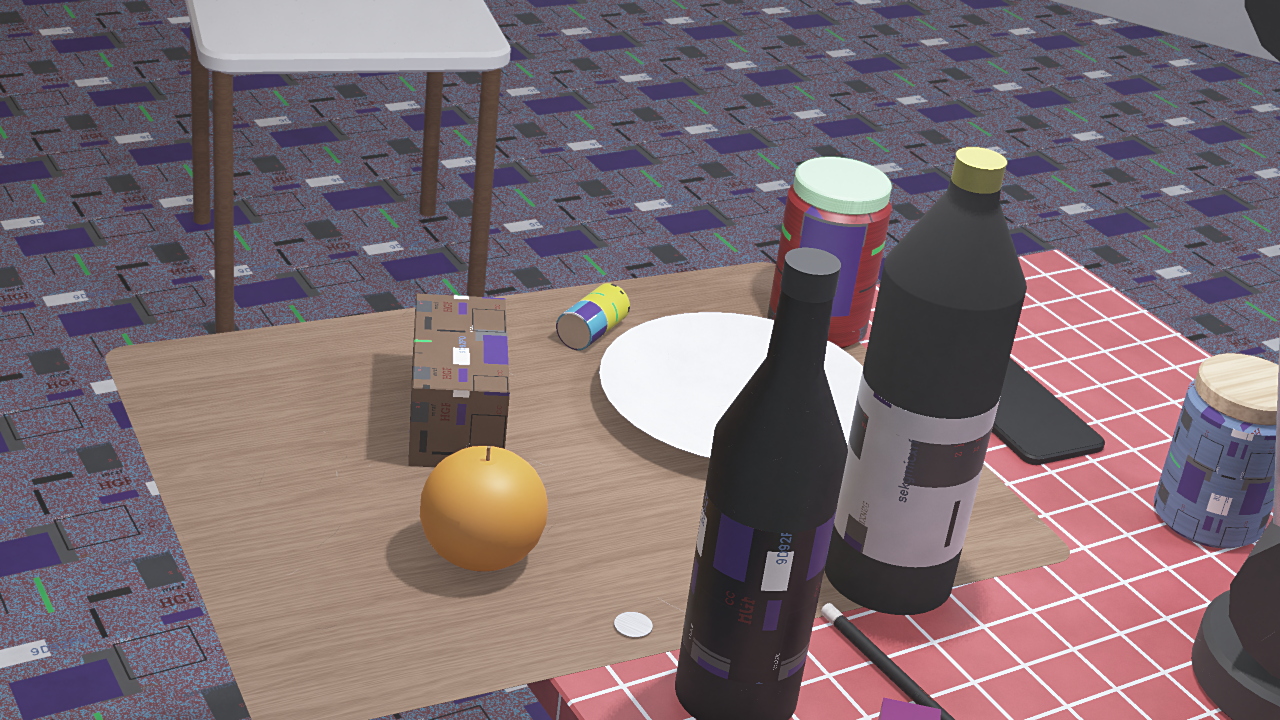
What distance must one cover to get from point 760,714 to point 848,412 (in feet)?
1.179

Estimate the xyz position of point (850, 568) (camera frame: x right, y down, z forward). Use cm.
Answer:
(13.8, 13.7, 121.1)

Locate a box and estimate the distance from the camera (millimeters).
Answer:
(458,376), 1279 millimeters

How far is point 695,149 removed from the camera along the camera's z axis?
3.524 meters

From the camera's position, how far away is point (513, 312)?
1.496m

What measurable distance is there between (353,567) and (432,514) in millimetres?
68

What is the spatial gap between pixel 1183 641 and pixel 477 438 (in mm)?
497

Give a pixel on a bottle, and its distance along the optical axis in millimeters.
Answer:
(928, 397), 1126 millimeters

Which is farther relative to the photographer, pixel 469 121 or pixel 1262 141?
pixel 1262 141

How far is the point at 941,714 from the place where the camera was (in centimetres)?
111.9

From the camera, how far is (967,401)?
3.703 ft

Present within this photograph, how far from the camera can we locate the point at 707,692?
1090mm

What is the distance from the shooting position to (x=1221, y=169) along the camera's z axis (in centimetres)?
371.9

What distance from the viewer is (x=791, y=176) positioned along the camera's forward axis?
3.467 metres

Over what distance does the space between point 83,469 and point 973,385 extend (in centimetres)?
162.4

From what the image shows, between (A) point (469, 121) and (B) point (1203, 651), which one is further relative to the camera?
(A) point (469, 121)

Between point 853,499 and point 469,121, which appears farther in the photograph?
point 469,121

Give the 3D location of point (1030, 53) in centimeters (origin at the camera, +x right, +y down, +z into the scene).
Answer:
(88.4, -69.4, 416.9)

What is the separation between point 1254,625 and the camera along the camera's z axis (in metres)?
1.128
